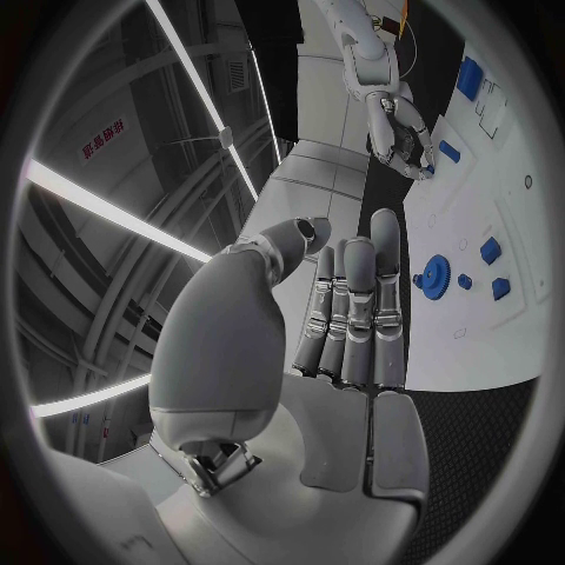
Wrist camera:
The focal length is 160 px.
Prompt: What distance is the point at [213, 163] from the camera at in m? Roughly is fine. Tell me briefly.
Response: Close to 2.1 m.

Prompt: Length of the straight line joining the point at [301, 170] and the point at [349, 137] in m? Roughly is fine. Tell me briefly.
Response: Just about 0.7 m.

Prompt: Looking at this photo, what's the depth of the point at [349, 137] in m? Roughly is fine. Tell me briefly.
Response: Roughly 1.7 m.

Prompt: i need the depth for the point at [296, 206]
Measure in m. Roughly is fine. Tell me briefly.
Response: It's 1.7 m away.

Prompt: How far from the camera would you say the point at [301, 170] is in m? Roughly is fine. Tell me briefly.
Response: I'd say 1.9 m.

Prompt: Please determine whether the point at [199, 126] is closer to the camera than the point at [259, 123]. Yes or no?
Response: yes

